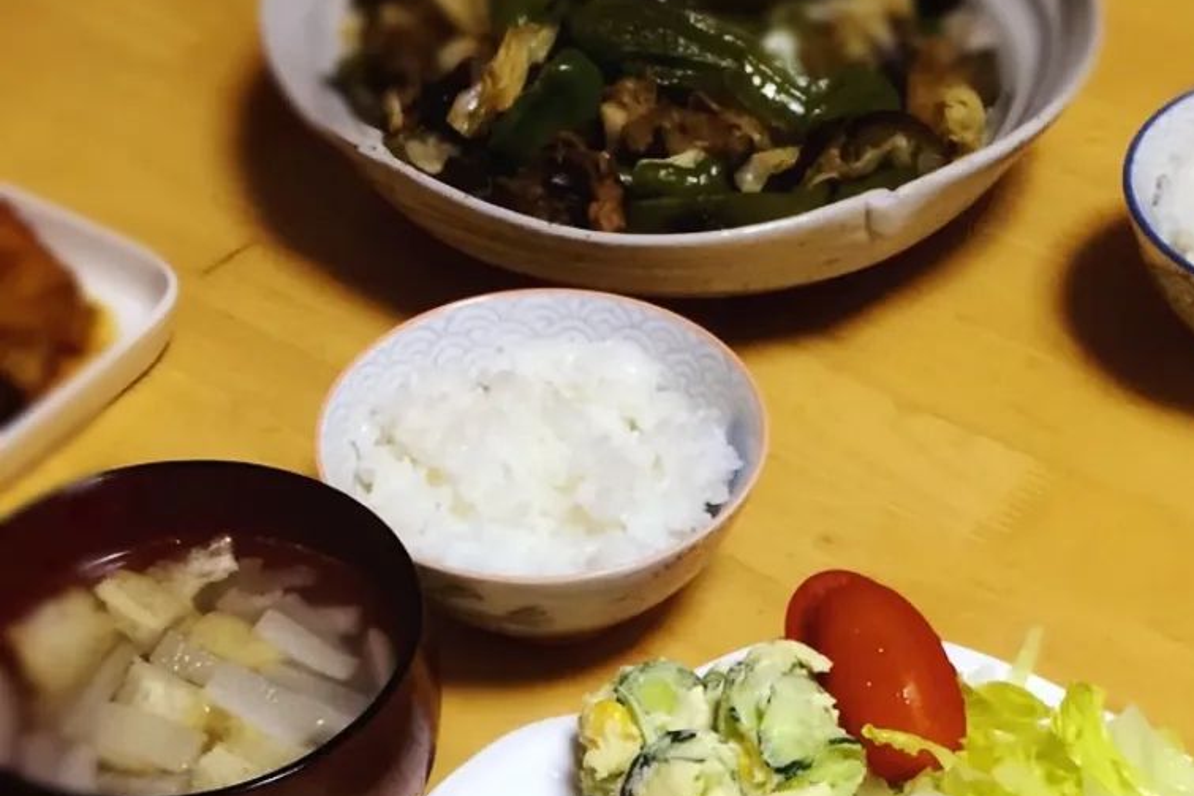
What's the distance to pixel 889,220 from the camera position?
Pixel 889,220 sits about 23.9in away.
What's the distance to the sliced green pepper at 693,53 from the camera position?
The sliced green pepper at 693,53 sits about 25.4in away.
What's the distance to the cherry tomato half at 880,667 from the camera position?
The cherry tomato half at 880,667 sits about 20.4in away.
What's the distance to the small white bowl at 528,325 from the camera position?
The small white bowl at 528,325 sits about 23.3in away.
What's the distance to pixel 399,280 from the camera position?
Pixel 399,280 sits about 26.3in away.
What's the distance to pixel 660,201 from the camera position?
Pixel 660,201 sits about 24.4in away.
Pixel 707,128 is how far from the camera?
Depth: 25.0in.
